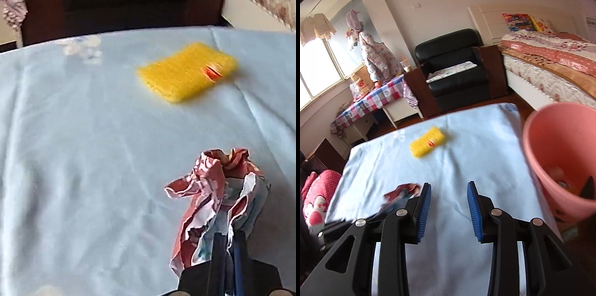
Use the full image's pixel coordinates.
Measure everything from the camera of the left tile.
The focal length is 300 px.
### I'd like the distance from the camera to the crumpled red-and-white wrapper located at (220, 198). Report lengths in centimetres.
13.5

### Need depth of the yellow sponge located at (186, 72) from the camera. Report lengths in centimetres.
25.6

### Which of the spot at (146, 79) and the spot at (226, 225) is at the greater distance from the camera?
spot at (146, 79)

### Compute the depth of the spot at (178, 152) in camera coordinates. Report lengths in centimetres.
21.2

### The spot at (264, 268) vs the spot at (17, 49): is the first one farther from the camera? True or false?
false

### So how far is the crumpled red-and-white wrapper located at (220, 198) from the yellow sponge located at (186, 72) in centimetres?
15.1

